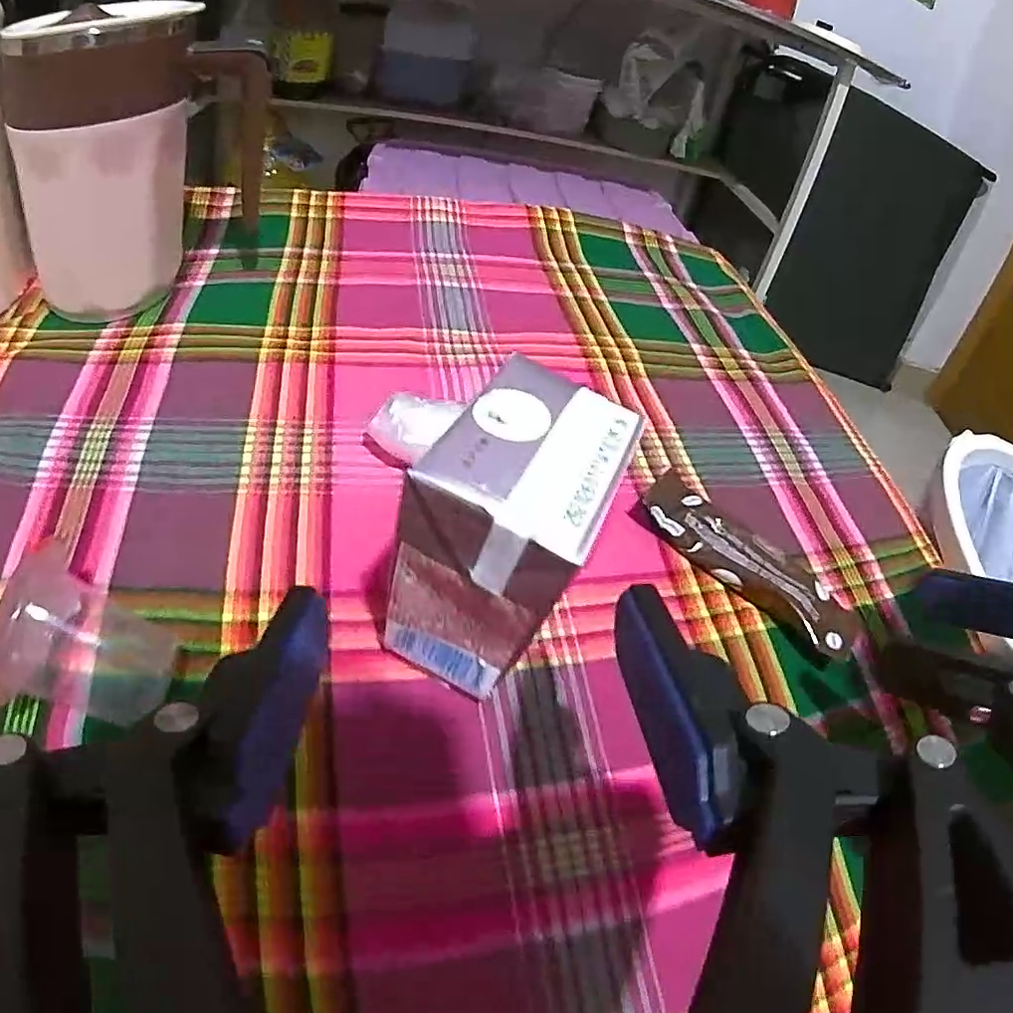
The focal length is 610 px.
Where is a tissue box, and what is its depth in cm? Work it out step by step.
Location: (506, 502)
Opposite edges: (405, 476), (579, 568)
Size in the image = sqrt((579 - 405)^2 + (568 - 476)^2) = 197 px
True size ≈ 3.6 cm
Depth = focal length * true size / size in the image = 610 * 3.6 / 197 = 11.1 cm
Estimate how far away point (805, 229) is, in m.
1.131
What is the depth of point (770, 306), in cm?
126.1
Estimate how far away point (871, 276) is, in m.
1.171
